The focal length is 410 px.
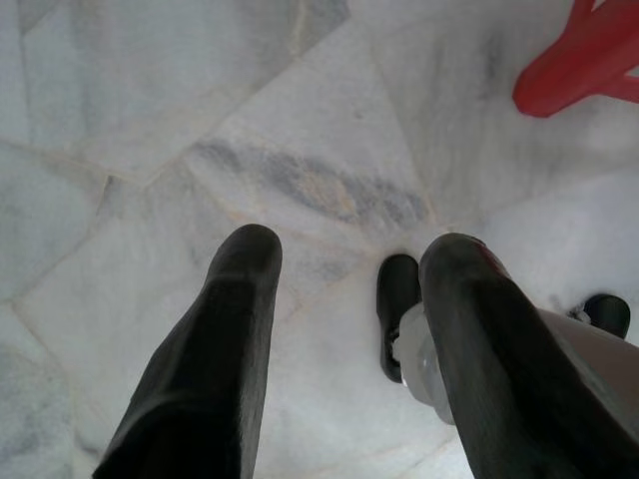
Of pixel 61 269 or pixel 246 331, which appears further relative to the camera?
pixel 61 269

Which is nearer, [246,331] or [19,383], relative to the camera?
[246,331]

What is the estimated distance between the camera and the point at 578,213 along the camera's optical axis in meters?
0.622

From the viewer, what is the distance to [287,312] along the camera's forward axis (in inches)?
25.76

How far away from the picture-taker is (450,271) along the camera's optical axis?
0.087 m

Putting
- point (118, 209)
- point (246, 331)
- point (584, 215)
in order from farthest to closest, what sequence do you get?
1. point (118, 209)
2. point (584, 215)
3. point (246, 331)

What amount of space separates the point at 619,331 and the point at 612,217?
175 mm

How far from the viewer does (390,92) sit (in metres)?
0.638

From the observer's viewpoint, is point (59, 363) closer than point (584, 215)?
No

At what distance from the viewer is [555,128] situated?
0.623 metres

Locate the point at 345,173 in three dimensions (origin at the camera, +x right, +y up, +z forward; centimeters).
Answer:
(3.7, 10.3, 64.4)

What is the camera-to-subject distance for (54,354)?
2.272 feet

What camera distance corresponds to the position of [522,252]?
0.628 m

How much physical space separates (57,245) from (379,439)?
633 mm

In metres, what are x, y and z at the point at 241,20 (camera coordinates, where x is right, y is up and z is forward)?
(-0.133, 0.354, 0.654)

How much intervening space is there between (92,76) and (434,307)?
775 millimetres

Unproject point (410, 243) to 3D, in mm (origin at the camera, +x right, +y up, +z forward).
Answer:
(139, -10, 638)

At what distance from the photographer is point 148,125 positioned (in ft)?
2.200

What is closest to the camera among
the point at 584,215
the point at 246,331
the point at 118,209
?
the point at 246,331

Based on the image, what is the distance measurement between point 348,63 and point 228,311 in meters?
0.646

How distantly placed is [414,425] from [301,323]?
0.803 feet

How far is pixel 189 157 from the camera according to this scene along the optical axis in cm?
66.5

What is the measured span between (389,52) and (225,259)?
643mm
